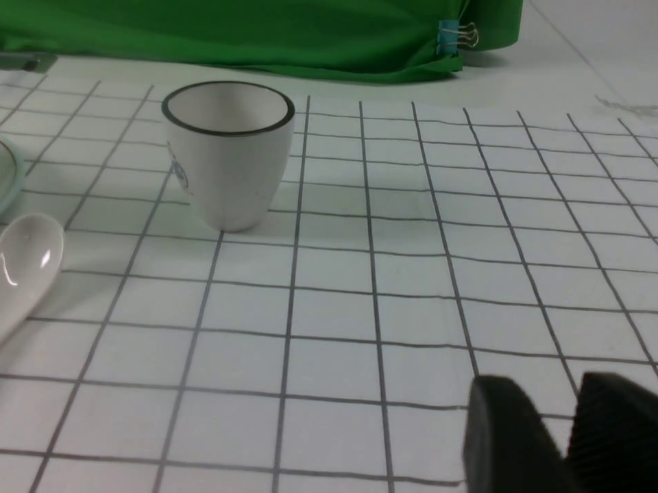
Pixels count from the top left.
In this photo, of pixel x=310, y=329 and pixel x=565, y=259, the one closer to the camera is pixel x=310, y=329.
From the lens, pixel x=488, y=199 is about 456 mm away.
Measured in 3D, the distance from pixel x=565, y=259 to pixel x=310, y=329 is 180 mm.
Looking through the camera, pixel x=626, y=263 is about 402 mm away.
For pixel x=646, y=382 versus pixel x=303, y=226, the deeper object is pixel x=303, y=226.
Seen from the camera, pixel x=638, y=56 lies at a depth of 754 mm.
